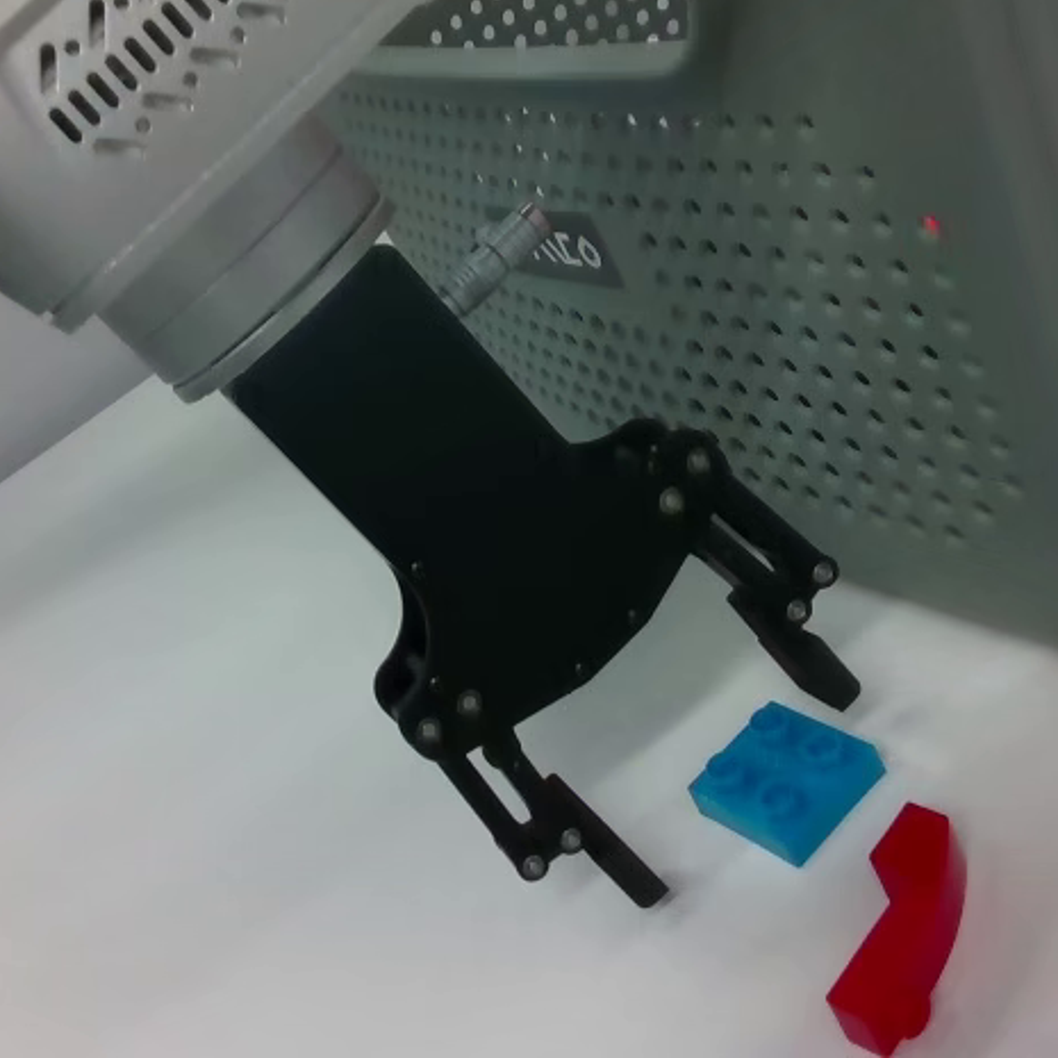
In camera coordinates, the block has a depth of 311 millimetres.
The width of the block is 30 millimetres.
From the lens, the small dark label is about 346 millimetres away.
